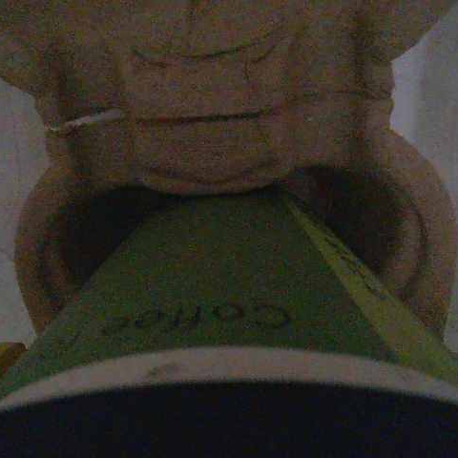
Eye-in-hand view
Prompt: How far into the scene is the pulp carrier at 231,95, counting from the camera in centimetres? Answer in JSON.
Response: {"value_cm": 8.3}

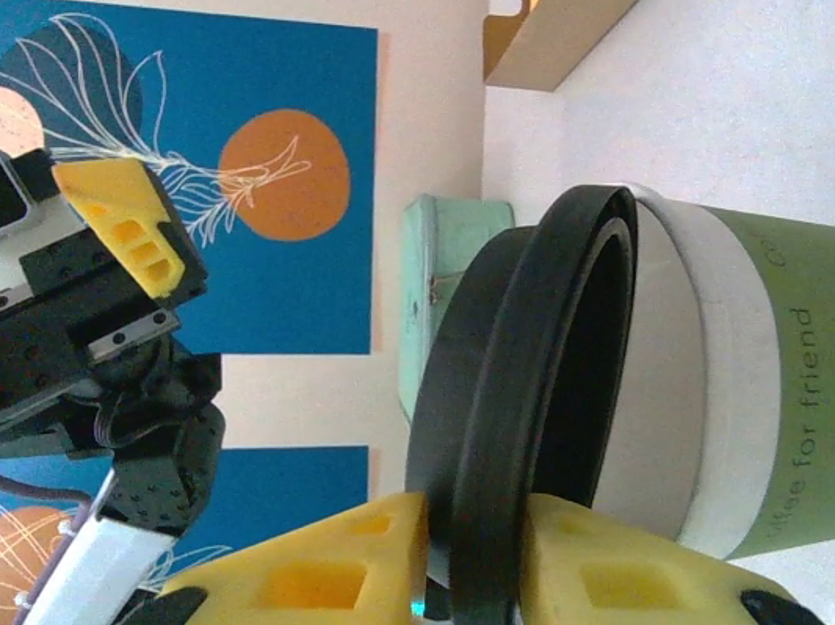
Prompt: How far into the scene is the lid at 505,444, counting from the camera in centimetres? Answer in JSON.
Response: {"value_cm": 7.7}

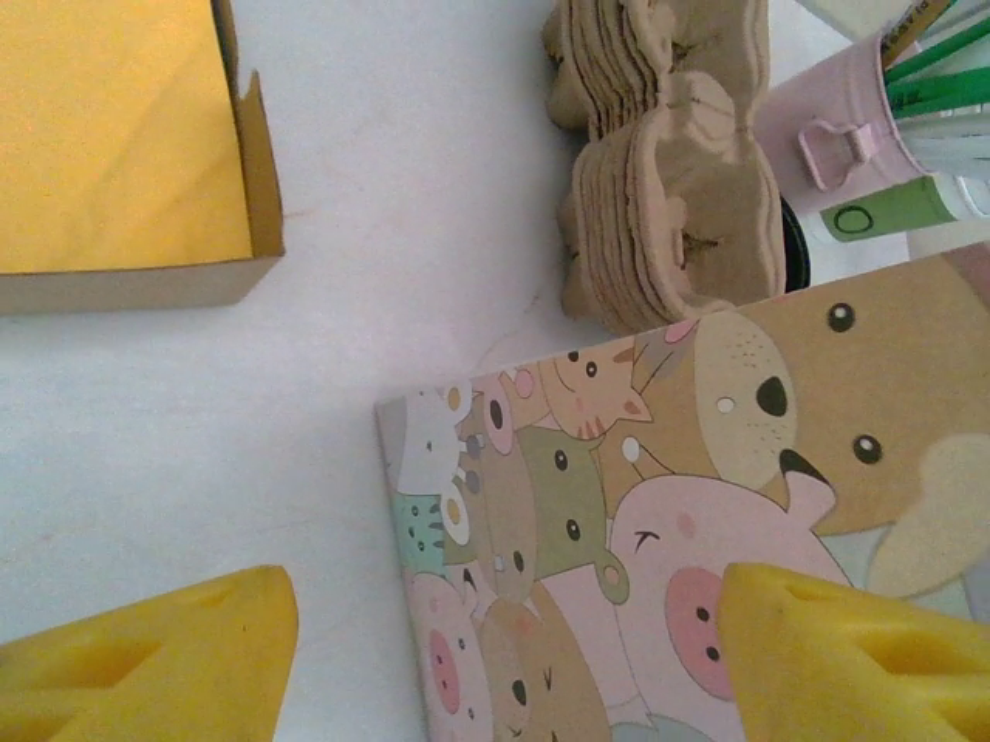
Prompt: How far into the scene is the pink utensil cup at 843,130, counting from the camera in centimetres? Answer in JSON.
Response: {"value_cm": 34.6}

